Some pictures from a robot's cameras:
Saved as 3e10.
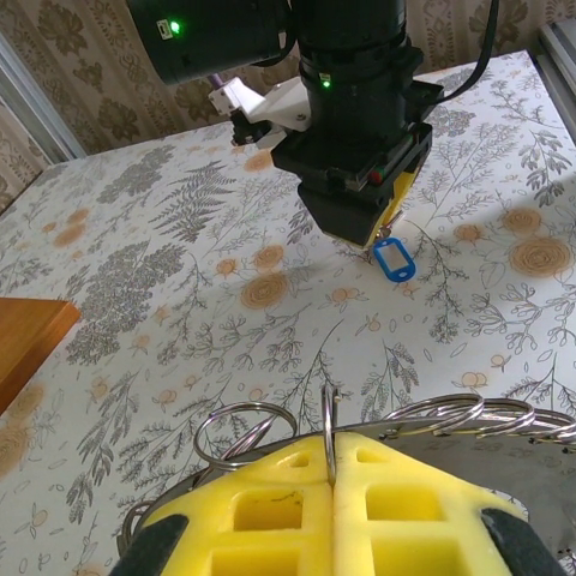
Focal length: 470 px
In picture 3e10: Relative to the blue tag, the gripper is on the left.
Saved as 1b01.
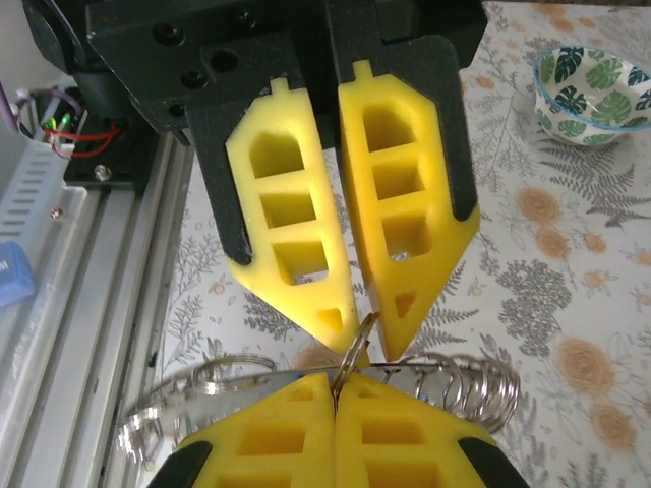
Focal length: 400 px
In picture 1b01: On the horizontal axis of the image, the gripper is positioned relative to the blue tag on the right.
